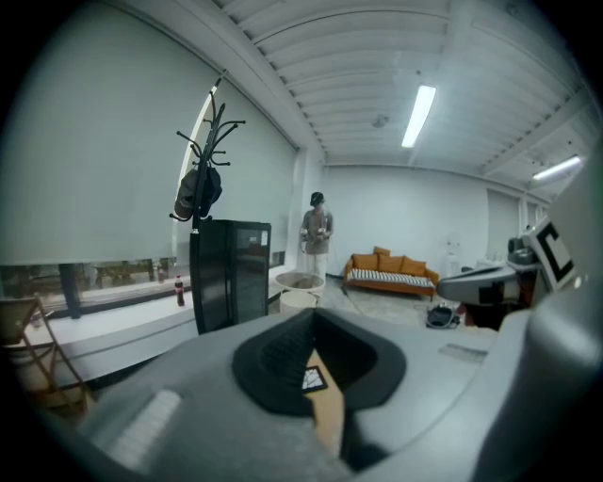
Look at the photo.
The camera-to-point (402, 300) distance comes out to 1.9 meters.
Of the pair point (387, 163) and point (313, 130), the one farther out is point (387, 163).
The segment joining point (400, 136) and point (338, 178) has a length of 1.5 meters.
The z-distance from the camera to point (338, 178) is 2.9 meters.
